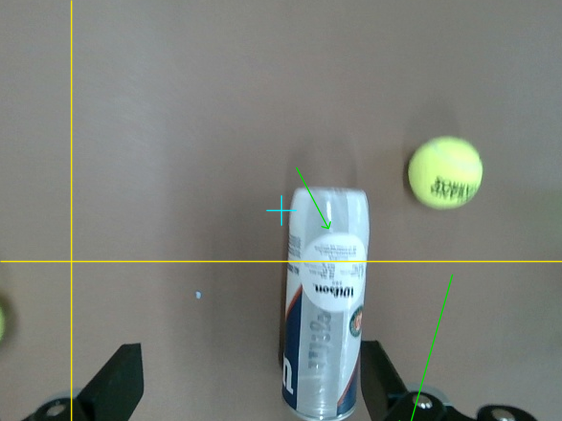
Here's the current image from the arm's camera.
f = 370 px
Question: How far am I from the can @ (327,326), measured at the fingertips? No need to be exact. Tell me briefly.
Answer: Around 180 mm, I'd say.

